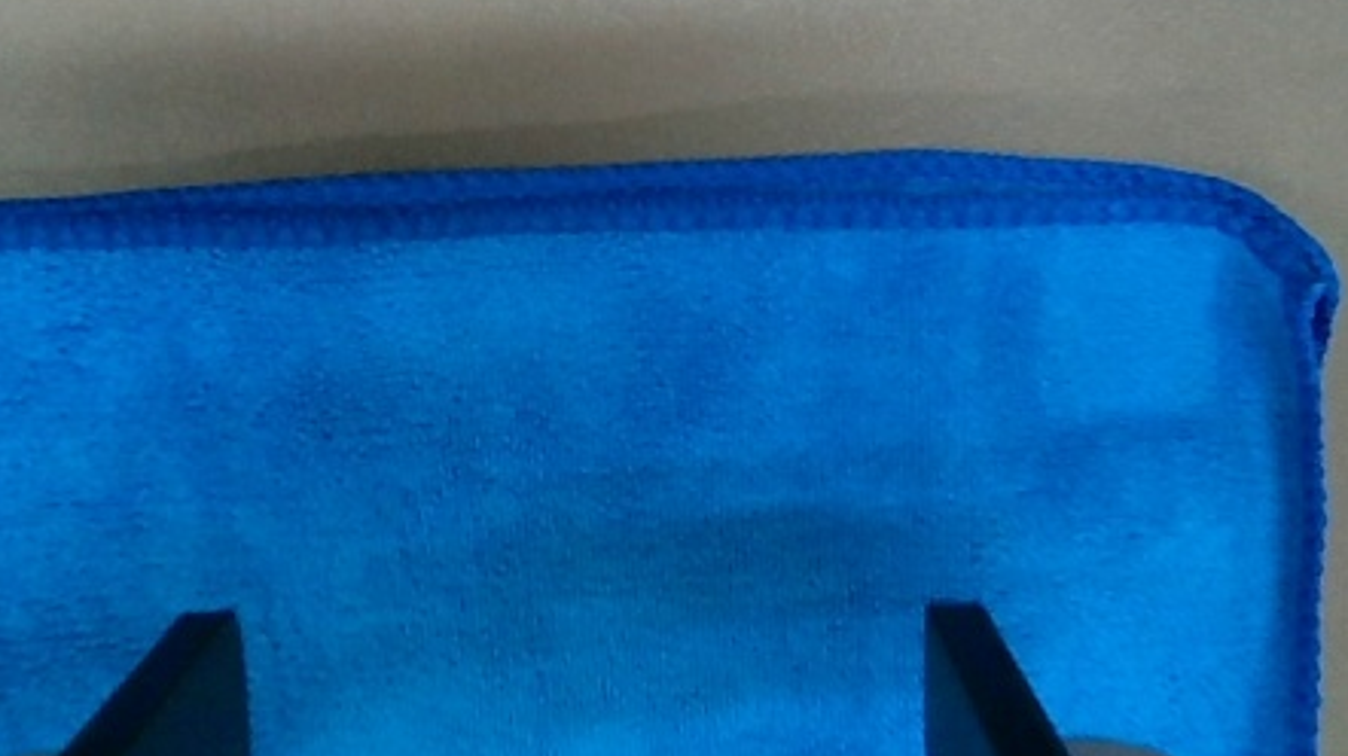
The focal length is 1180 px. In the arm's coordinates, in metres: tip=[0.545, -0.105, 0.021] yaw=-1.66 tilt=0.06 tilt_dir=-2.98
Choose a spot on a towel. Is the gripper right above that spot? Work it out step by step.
Towel: pixel (577, 480)
Where the gripper would land: (591, 560)
Gap right in the picture ≈ -0.001 m
Gap up in the picture ≈ 0.013 m
Picture right, in the arm's axes = (cos(yaw), sin(yaw)) = (cos(-1.66), sin(-1.66)) = (-0.089, -0.996)
Picture up, in the arm's axes = (-sin(yaw), cos(yaw)) = (0.996, -0.089)
Move = gap right · picture right + gap up · picture up = -0.001 · (-0.089, -0.996) + 0.013 · (0.996, -0.089) = (0.013, 0.000) m
Goal = tip + move = (0.545, -0.105) + (0.013, 0.000) = (0.558, -0.105) m
Length of the move = √(0.013² + 0.000²) = 0.013 m
Lined up (within 0.02 m)? 0.013 < 0.02, so yes
